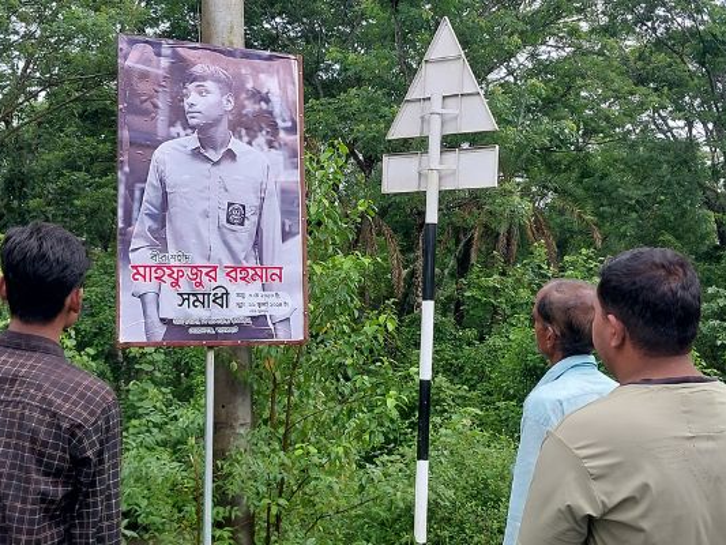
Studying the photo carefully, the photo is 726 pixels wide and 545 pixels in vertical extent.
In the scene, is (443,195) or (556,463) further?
(443,195)

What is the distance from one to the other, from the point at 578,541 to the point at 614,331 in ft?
1.40

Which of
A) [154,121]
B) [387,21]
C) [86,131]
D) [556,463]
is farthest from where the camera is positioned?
[86,131]

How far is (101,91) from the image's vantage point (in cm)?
1341

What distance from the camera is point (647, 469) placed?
1.67 metres

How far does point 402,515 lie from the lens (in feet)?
16.6

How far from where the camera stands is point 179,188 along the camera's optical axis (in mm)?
3563

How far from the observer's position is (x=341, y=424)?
465 cm

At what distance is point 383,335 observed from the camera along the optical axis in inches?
192

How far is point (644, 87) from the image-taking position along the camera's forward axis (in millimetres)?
14585

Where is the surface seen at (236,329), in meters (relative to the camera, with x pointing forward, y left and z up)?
(3.64, 0.51, -0.23)

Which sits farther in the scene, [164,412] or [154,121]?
[164,412]

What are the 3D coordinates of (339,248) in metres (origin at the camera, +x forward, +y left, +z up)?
(5.22, 0.13, 0.14)

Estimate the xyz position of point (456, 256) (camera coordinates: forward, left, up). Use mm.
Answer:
(13870, -1424, 238)

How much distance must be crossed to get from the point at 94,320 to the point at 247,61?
767cm

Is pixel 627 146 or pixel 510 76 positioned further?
pixel 627 146

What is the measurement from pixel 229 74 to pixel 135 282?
0.96m

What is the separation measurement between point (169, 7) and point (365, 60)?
12.8ft

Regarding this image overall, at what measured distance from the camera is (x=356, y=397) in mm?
4680

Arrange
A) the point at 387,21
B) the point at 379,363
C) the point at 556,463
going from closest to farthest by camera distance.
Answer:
the point at 556,463 → the point at 379,363 → the point at 387,21

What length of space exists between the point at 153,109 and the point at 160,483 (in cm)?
172

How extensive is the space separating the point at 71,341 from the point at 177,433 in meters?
0.69

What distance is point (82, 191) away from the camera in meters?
13.1
